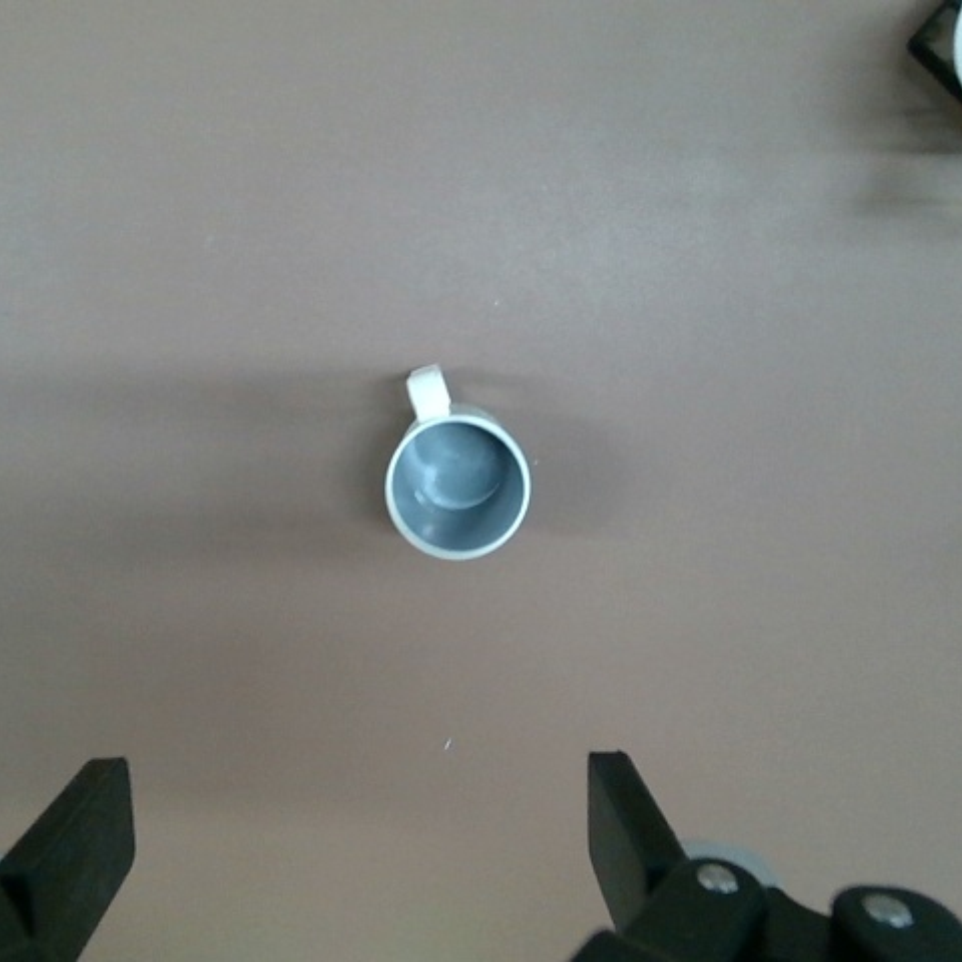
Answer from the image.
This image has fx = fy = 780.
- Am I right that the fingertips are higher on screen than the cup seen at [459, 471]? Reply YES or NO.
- NO.
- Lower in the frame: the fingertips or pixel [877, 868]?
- Pixel [877, 868].
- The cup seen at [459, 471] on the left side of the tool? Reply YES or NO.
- NO
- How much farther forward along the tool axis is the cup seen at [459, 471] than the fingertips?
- About 36.6 cm.
